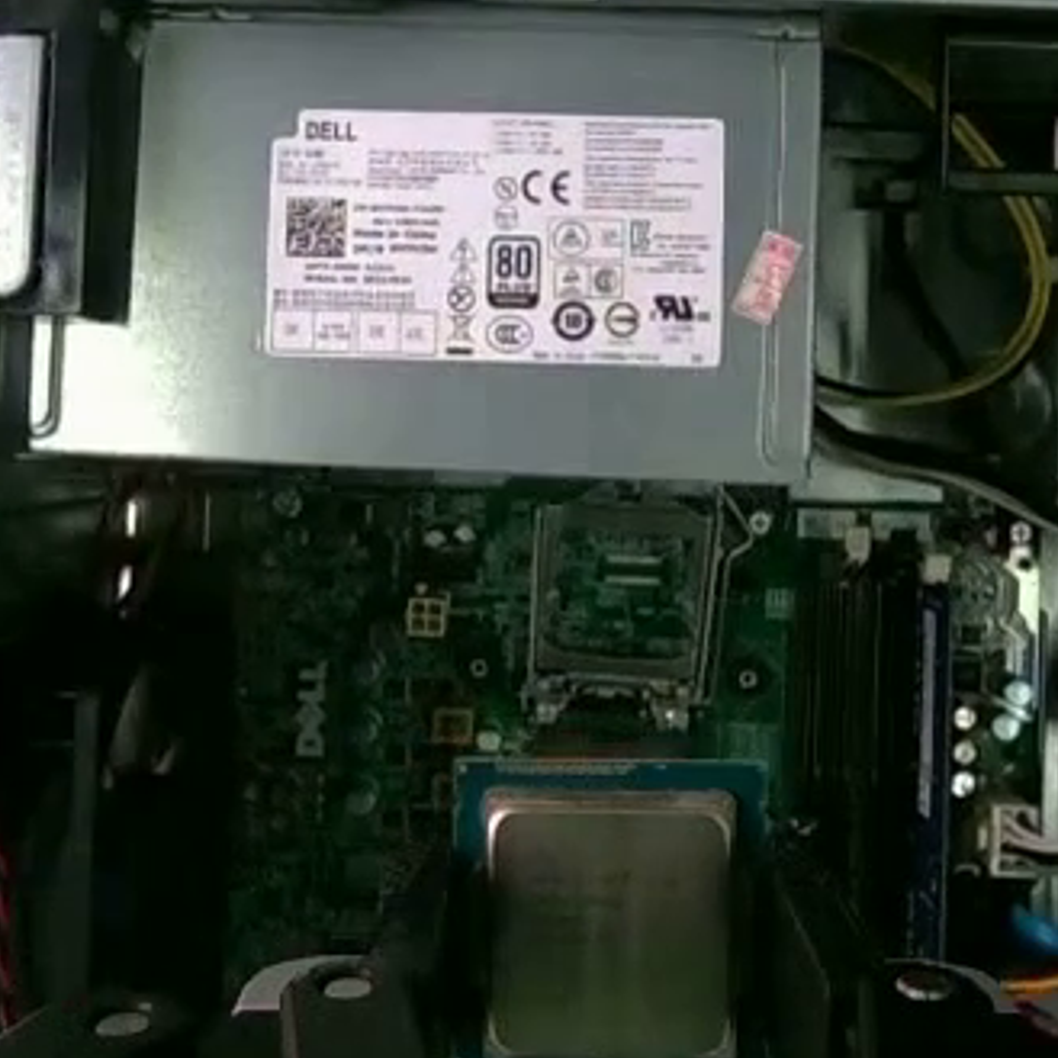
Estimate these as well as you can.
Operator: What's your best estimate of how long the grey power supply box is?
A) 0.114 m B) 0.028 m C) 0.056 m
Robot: A
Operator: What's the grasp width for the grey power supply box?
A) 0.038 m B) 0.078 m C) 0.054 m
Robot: B
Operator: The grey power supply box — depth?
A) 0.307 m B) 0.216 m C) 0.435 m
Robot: B
